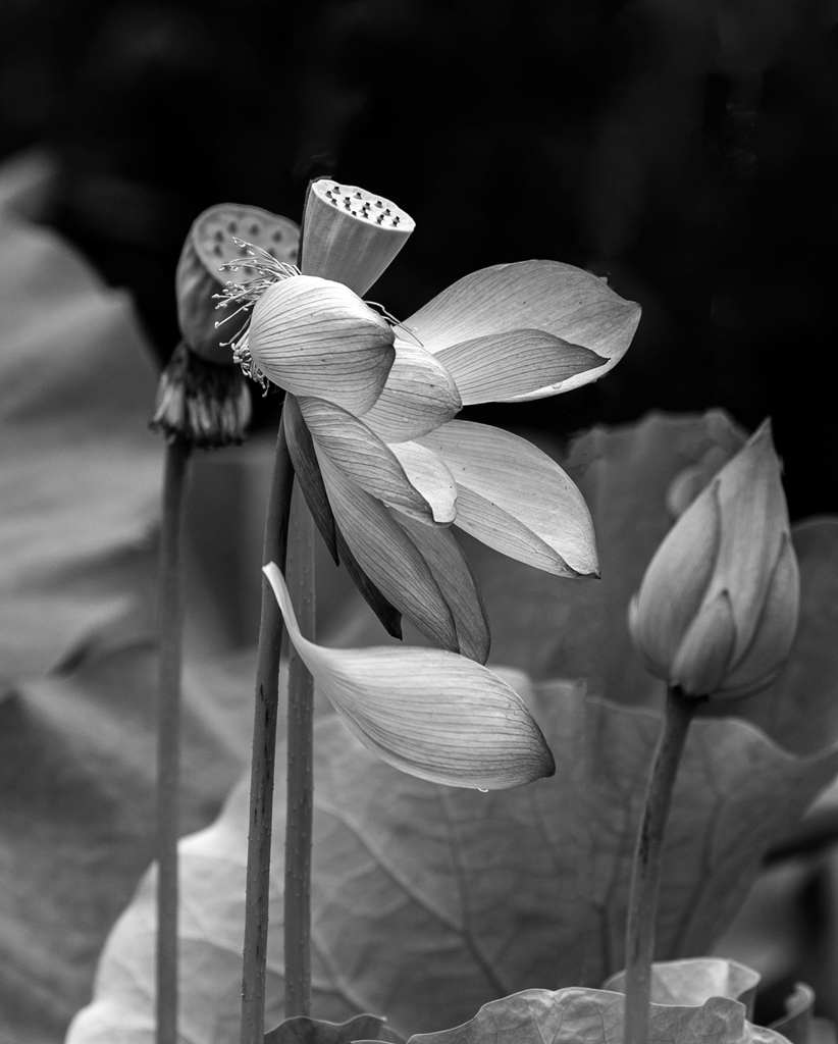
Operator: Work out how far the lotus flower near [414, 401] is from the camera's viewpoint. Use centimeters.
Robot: 67.1 cm.
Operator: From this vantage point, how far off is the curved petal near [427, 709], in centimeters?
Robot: 65.1 cm.
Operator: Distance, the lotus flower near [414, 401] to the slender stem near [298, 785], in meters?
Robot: 0.181 m.
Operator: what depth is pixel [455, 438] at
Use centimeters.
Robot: 71.2 cm.
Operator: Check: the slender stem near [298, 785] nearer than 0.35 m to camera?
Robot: No.
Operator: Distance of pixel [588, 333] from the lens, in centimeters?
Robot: 70.1 cm.
